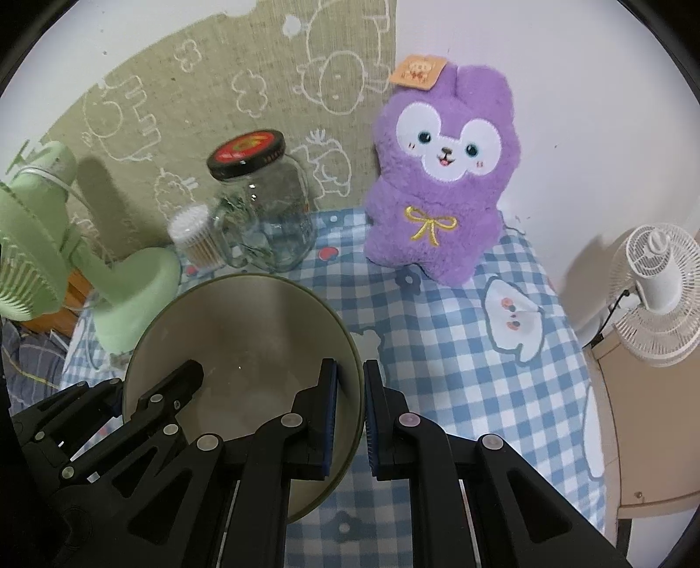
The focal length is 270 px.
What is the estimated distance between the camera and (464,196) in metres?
0.193

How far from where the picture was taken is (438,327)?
23.8 centimetres

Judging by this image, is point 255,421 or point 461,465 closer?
point 461,465

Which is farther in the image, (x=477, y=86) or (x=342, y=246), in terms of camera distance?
(x=342, y=246)

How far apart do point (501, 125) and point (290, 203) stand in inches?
7.98

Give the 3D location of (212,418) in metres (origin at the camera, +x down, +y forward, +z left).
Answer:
(0.074, 0.142, 0.085)

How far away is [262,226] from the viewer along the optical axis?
0.232 meters

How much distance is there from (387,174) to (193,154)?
0.731ft

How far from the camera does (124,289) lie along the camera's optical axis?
0.273 m

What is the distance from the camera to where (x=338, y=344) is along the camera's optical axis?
4.73 inches

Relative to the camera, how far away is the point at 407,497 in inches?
6.36

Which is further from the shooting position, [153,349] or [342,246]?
[342,246]

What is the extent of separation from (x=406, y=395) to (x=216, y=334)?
15.0 cm

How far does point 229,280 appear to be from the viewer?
0.139 metres

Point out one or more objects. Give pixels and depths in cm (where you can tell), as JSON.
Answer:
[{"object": "purple plush toy", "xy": [442, 188], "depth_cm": 19.3}, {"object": "white floor fan", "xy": [661, 293]}]

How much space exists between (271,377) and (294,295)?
6.0cm

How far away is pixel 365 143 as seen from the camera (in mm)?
260

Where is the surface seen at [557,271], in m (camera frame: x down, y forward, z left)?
(-0.063, 0.469, -0.470)
